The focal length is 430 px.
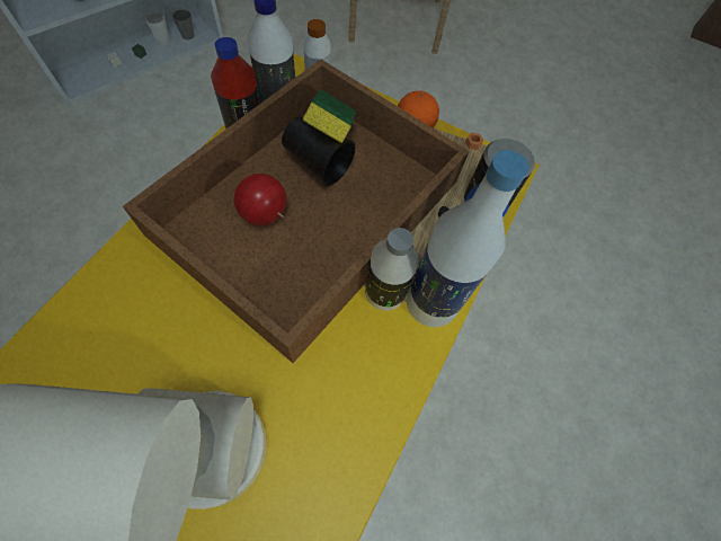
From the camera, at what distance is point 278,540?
48.3 centimetres

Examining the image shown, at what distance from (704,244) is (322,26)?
1613 mm

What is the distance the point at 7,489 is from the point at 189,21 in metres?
2.033

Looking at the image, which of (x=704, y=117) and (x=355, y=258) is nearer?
(x=355, y=258)

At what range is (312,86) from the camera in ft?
2.406

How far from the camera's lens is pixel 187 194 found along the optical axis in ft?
2.115

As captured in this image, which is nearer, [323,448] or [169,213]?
[323,448]

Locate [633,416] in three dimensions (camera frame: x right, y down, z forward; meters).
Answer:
(0.814, 0.434, 1.282)

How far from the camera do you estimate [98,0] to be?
151.3 cm

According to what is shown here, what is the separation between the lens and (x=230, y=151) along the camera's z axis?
664 mm

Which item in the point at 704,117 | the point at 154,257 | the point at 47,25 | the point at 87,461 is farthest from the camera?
the point at 704,117

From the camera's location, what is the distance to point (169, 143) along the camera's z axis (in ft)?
5.325

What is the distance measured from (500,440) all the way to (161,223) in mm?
1066

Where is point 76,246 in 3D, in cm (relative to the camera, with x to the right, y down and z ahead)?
(-93.2, -7.9, 141.1)

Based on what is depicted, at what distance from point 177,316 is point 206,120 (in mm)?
1323

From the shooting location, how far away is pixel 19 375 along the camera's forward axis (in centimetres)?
54.3

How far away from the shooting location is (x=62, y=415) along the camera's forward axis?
0.226m

